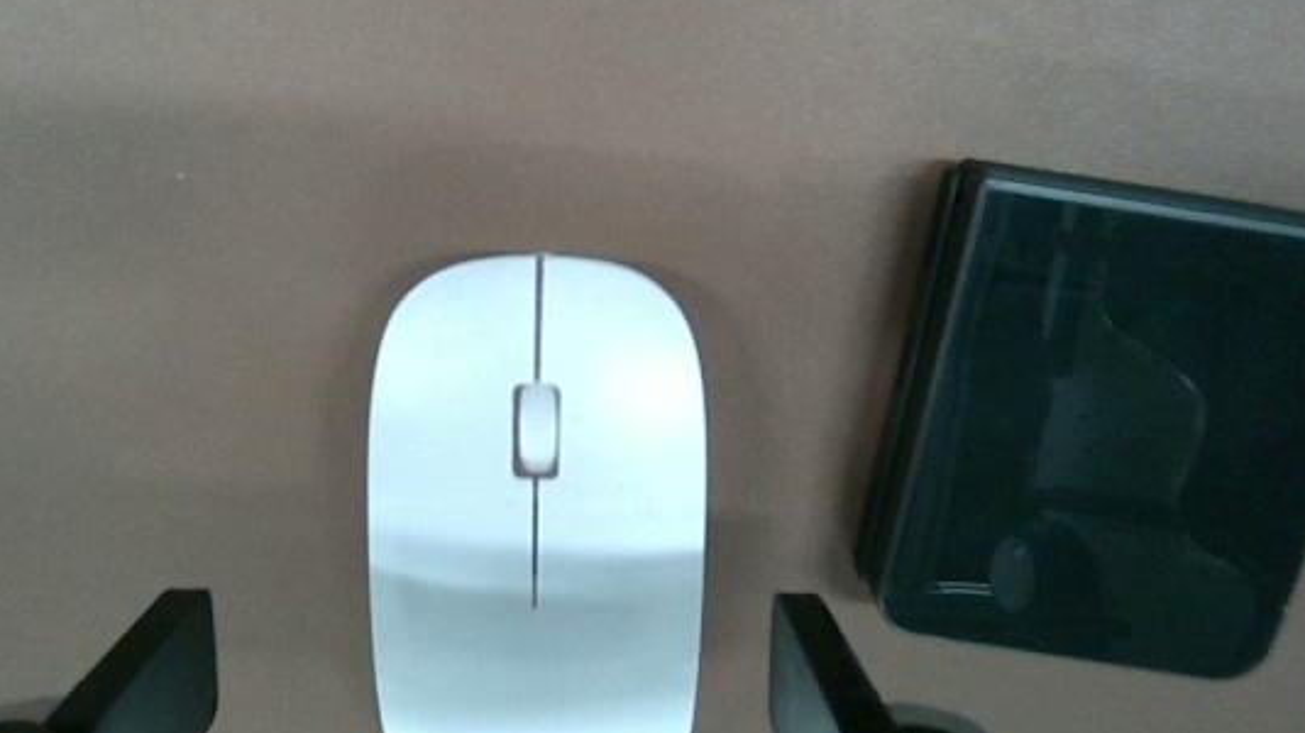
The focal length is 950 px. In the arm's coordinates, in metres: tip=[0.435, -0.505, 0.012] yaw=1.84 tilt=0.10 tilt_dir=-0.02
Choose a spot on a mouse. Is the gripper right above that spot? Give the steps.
Mouse: pixel (538, 533)
Where the gripper would land: (493, 649)
Gap right in the image ≈ 0.009 m
Gap up in the image ≈ 0.025 m
Image right, in the arm's axes = (cos(yaw), sin(yaw)) = (cos(1.84), sin(1.84)) = (-0.266, 0.964)
Image up, in the arm's axes = (-sin(yaw), cos(yaw)) = (-0.964, -0.266)
Move = gap right × image right + gap up × image up = 0.009 × (-0.266, 0.964) + 0.025 × (-0.964, -0.266) = (-0.026, 0.002) m
Target = tip + move = (0.435, -0.505) + (-0.026, 0.002) = (0.409, -0.503) m
Length of the move = √((-0.026)² + 0.002²) = 0.026 m
Lined up (within 0.02 m)? 0.026 ≥ 0.02, so no
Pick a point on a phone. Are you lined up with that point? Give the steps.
Phone: pixel (1096, 419)
Where the gripper would land: (493, 649)
Gap right in the image ≈ 0.102 m
Gap up in the image ≈ 0.039 m
Image right, in the arm's axes = (cos(yaw), sin(yaw)) = (cos(1.84), sin(1.84)) = (-0.266, 0.964)
Image up, in the arm's axes = (-sin(yaw), cos(yaw)) = (-0.964, -0.266)
Move = gap right × image right + gap up × image up = 0.102 × (-0.266, 0.964) + 0.039 × (-0.964, -0.266) = (-0.065, 0.088) m
Target = tip + move = (0.435, -0.505) + (-0.065, 0.088) = (0.370, -0.417) m
Length of the move = √((-0.065)² + 0.088²) = 0.109 m
Lined up (within 0.02 m)? 0.109 ≥ 0.02, so no
